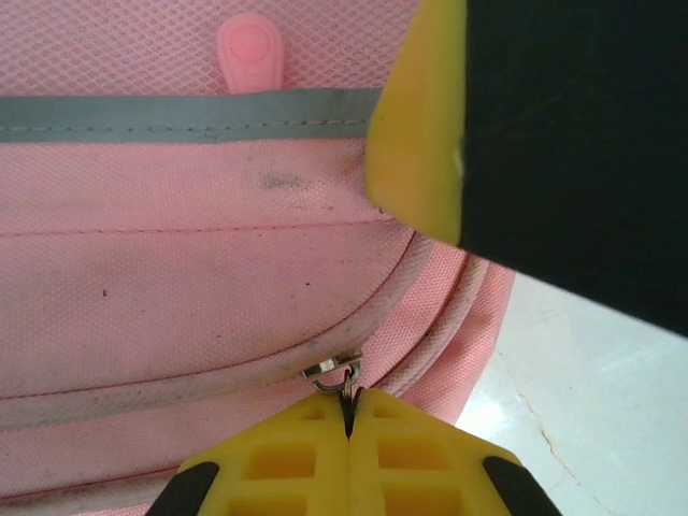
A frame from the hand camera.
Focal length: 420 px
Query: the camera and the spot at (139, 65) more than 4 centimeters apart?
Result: yep
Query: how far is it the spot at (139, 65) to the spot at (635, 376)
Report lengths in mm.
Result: roughly 275 millimeters
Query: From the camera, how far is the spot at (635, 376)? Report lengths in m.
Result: roughly 0.234 meters
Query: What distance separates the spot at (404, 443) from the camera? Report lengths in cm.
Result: roughly 7.1 centimeters
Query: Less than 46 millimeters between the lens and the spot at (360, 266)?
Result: nope
